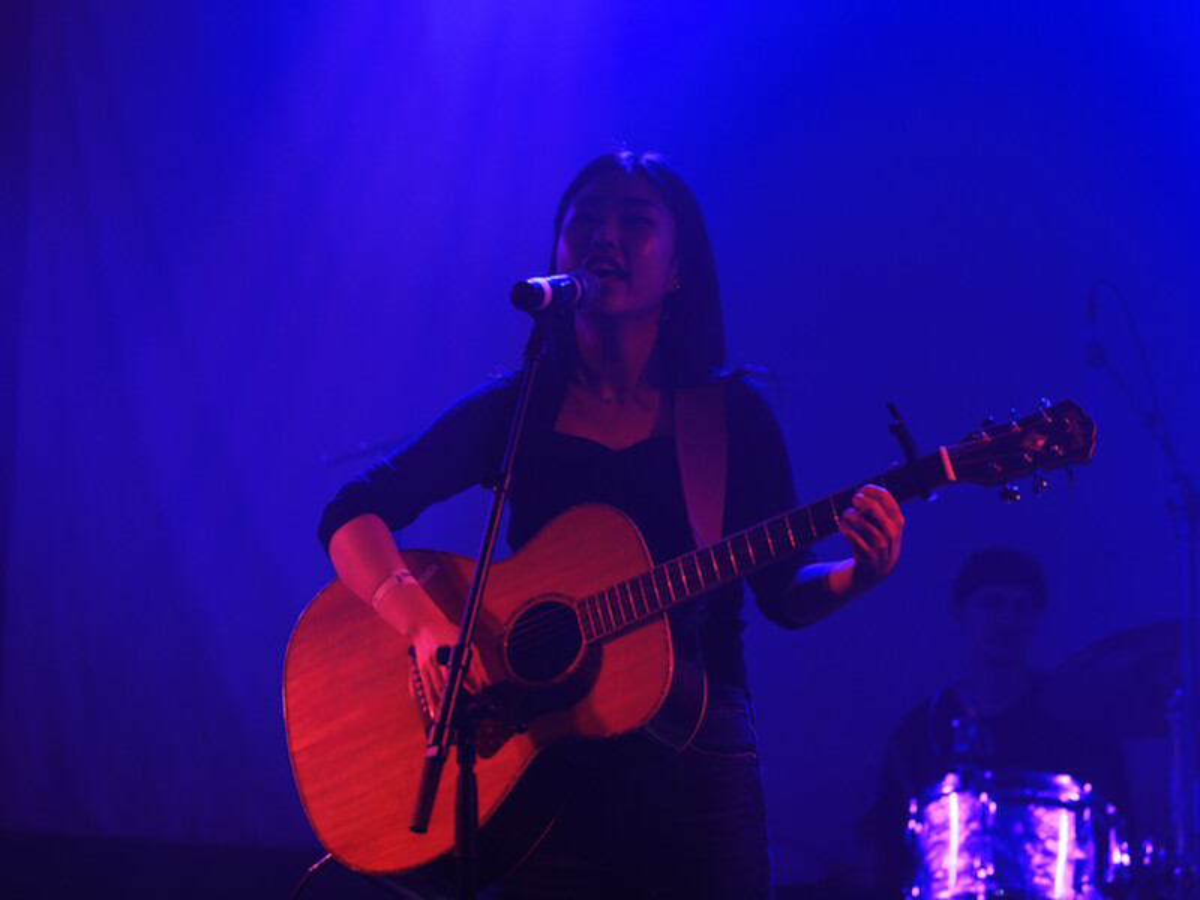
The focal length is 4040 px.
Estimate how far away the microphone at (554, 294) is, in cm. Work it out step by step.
Edges: (510, 300), (600, 284)
True size across the view ≈ 10.6 cm
Size in pixels = √((600 − 510)² + (300 − 284)²) = 91 px
Depth = focal length × true size ÷ size in pixels = 4040 × 10.6 ÷ 91 = 470.6 cm
